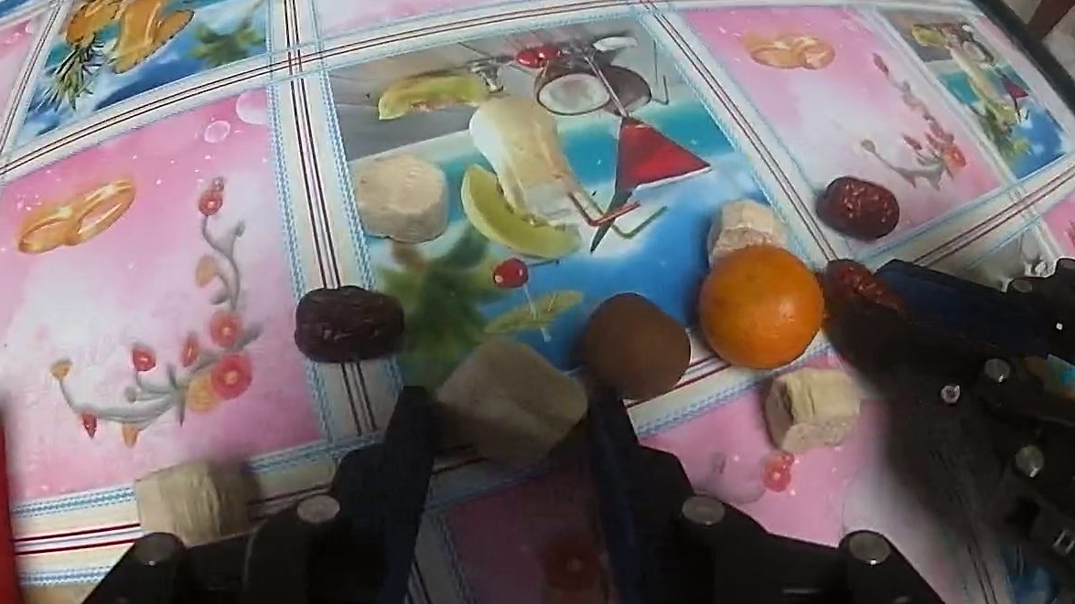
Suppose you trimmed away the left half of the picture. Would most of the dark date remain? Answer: No
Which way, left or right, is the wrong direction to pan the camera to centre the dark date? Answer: Right
